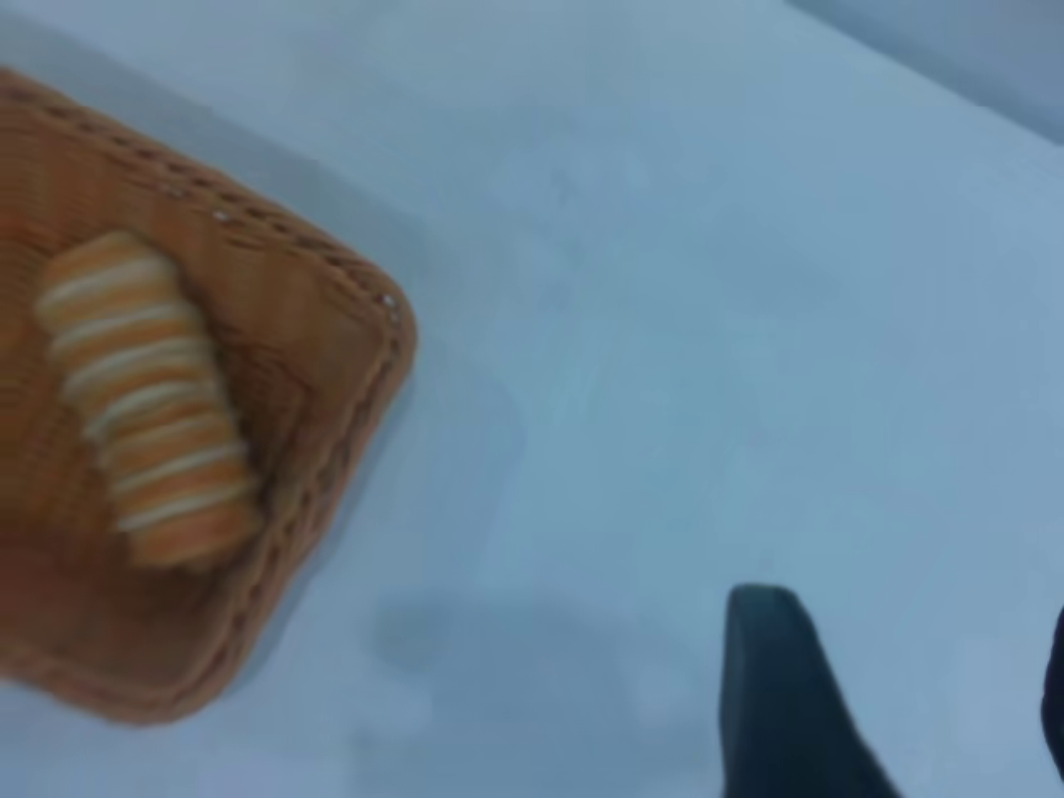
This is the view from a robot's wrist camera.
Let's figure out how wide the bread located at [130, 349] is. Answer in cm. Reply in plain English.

The estimated width of the bread located at [130, 349] is 5.8 centimeters.

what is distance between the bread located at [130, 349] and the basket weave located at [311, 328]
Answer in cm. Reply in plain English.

Measured point to point, the bread located at [130, 349] and the basket weave located at [311, 328] are 7.6 centimeters apart.

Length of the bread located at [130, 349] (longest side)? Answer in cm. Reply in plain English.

Measured along its longest side, the bread located at [130, 349] is about 14.8 centimeters.

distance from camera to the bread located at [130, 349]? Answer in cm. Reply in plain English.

The distance between the lens and the bread located at [130, 349] is 42.6 centimeters.

